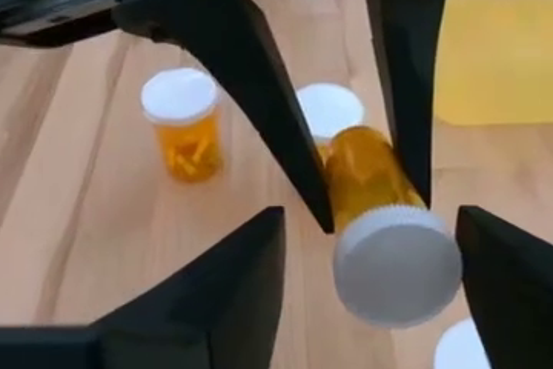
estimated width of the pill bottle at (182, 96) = 3.7 cm
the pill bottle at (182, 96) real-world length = 7.5 cm
